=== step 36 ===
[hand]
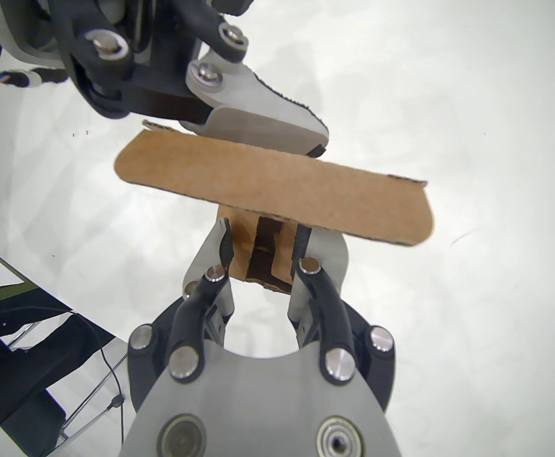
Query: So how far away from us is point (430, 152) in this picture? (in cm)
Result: 18.4
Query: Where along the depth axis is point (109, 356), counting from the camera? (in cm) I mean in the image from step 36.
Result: 101.0
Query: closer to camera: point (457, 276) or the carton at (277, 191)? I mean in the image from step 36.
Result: carton at (277, 191)
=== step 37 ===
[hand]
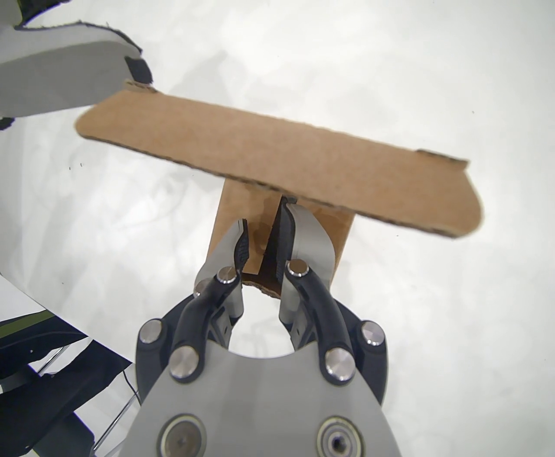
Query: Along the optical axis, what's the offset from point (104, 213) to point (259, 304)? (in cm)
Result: -3.8
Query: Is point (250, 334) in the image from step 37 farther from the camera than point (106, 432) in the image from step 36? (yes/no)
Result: no
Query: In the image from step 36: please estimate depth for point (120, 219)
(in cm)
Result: 25.5
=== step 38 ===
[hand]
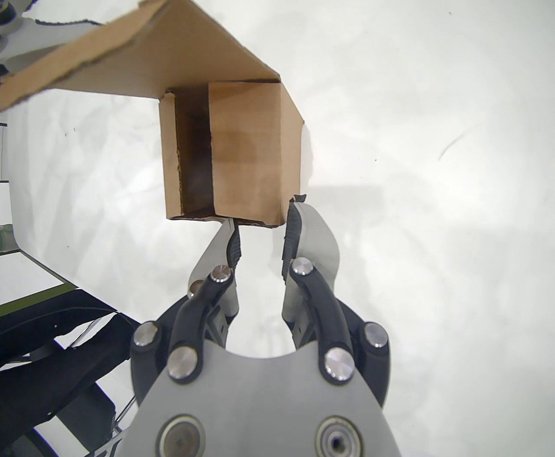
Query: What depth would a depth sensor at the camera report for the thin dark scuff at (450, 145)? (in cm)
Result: 14.8
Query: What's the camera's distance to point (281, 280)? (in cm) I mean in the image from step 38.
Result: 21.3
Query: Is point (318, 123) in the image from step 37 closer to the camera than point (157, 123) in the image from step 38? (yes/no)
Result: yes
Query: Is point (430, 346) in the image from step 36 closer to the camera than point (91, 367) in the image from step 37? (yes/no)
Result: yes
